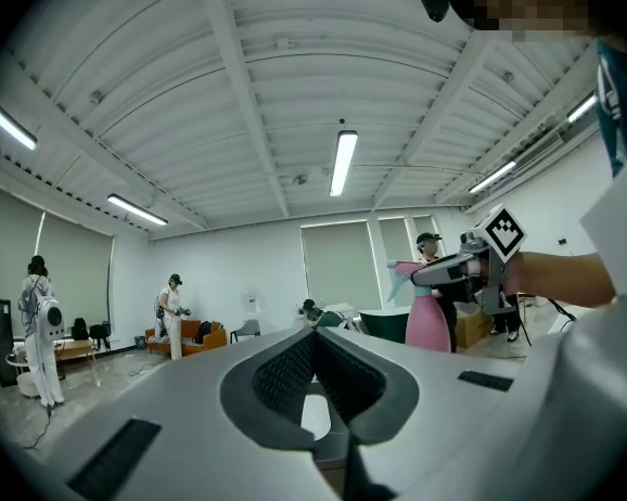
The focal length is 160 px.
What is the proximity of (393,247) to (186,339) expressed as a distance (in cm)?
522.4

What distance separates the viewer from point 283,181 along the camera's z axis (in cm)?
262.8

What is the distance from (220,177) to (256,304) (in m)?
2.544

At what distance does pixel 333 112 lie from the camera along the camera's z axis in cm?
144.5

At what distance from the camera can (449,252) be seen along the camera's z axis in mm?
3641

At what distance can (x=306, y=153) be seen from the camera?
2.062m

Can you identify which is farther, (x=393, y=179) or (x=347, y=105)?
(x=393, y=179)

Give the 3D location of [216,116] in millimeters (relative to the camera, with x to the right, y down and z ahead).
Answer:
(-1022, -1379, 1267)

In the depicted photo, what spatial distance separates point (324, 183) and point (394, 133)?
1437mm

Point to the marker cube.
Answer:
(502,232)

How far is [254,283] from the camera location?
3535mm

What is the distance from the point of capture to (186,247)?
3665 millimetres

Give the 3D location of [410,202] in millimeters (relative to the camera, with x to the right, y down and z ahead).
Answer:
(2451, -1224, 3652)

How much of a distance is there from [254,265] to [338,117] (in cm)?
322.6

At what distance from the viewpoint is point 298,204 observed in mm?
3515

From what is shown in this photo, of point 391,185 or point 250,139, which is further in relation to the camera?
point 391,185

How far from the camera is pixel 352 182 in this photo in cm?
290.8
